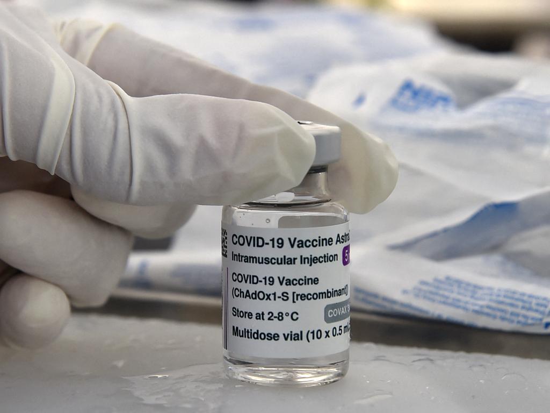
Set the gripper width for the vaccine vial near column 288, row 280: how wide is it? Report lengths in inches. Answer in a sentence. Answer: The real width of the vaccine vial near column 288, row 280 is roughly 0.9 inches.
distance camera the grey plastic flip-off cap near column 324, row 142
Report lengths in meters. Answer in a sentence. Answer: The depth of the grey plastic flip-off cap near column 324, row 142 is 0.175 meters.
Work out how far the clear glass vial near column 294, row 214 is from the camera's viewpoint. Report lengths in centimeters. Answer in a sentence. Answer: In this image, the depth of the clear glass vial near column 294, row 214 is roughly 18.2 centimeters.
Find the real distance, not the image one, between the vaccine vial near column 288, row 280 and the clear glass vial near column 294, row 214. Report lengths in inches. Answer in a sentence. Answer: The distance separating the vaccine vial near column 288, row 280 and the clear glass vial near column 294, row 214 is roughly 0.5 inches.
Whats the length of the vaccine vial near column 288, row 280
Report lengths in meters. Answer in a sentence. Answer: The longest visible dimension of the vaccine vial near column 288, row 280 is 0.049 meters.
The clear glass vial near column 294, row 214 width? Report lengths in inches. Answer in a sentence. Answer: The clear glass vial near column 294, row 214 measures 0.9 inches across.
